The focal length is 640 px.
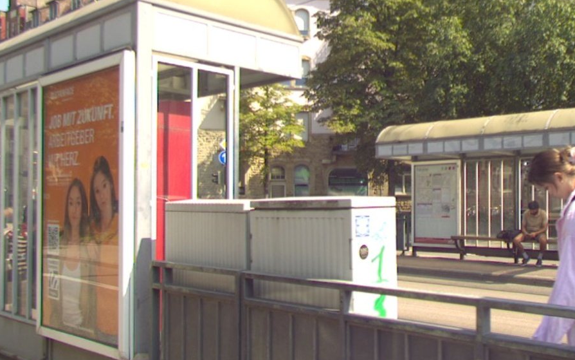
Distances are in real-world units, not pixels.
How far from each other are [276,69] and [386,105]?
2195 centimetres

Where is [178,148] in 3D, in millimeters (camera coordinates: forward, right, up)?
(4508, -730, 208)

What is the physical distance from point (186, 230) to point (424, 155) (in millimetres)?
8751

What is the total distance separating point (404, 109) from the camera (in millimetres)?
25752

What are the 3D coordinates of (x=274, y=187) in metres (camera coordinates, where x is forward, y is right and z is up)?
(3.22, -0.06, -0.03)

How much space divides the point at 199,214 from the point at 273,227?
0.64 m

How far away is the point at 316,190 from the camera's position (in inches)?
123

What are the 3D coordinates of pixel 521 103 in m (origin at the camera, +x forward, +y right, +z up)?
(22.31, 8.42, 2.69)

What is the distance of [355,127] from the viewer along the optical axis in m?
26.7

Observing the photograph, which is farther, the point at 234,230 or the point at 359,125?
the point at 359,125

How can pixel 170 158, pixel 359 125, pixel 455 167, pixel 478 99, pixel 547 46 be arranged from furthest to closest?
pixel 359 125 > pixel 478 99 > pixel 547 46 > pixel 455 167 > pixel 170 158

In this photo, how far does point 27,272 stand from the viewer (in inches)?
233

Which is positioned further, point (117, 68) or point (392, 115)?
point (392, 115)

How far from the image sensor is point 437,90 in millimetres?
23104

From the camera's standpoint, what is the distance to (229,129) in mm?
4584

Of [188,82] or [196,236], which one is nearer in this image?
[196,236]

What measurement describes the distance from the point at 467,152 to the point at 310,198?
9.35 metres

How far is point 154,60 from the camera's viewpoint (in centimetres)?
410

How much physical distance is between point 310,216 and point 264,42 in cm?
208

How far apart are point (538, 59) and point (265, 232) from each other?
19.5m

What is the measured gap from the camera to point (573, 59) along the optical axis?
66.2 ft

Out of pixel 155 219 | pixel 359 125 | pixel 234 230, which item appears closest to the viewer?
pixel 234 230

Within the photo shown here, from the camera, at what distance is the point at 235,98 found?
452 centimetres
